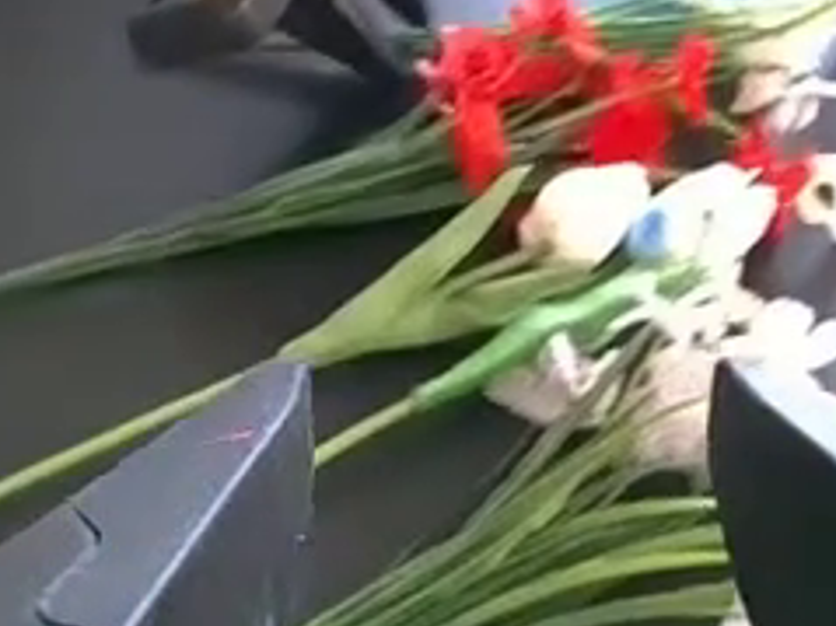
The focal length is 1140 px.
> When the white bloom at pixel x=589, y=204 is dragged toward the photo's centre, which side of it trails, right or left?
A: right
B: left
A
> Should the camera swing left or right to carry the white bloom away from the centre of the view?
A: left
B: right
A
